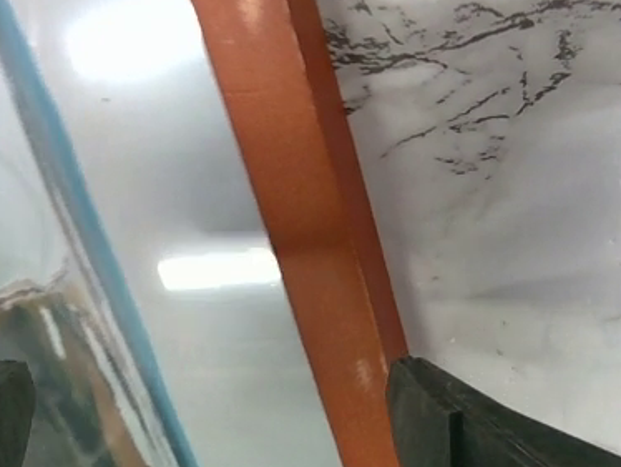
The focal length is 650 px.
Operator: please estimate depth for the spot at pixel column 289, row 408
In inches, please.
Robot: The depth is 7.7 inches.
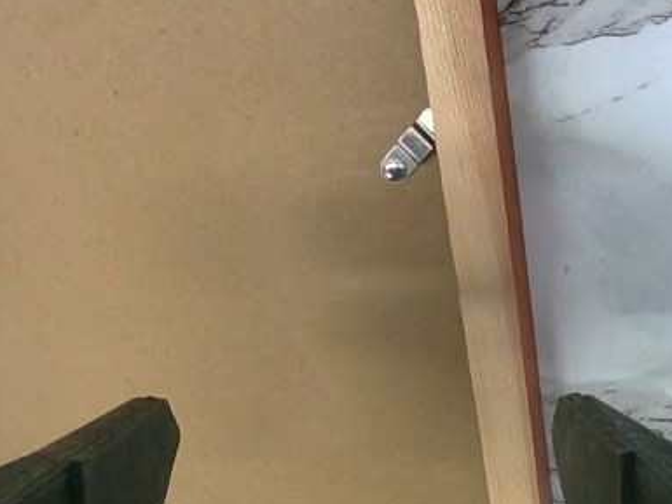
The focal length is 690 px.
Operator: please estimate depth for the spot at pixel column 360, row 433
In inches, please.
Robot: The depth is 8.5 inches.
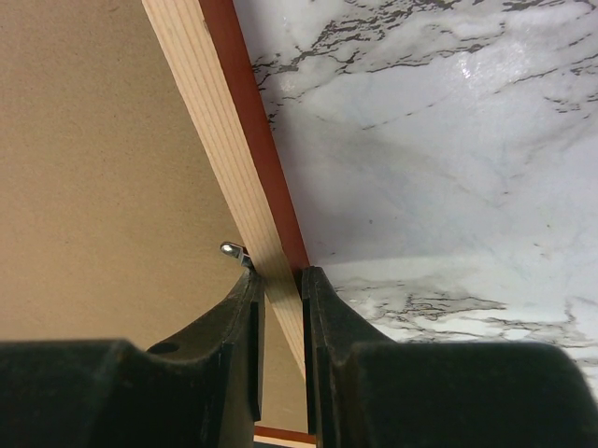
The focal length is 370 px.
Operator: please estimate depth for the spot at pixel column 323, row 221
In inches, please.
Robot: The depth is 5.5 inches.
